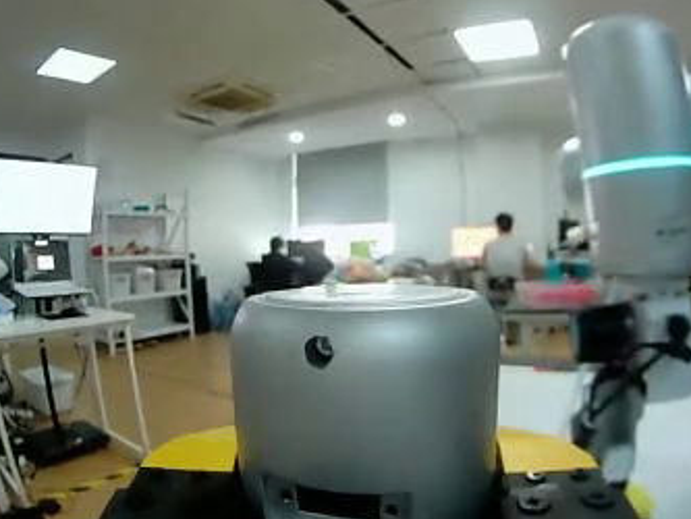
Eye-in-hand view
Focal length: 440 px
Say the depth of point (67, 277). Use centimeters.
196.3
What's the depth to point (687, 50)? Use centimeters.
261.5
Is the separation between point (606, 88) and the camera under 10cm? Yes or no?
no
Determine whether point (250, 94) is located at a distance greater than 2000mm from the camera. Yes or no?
yes
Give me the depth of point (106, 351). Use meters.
3.979
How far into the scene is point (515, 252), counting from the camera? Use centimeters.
399.4
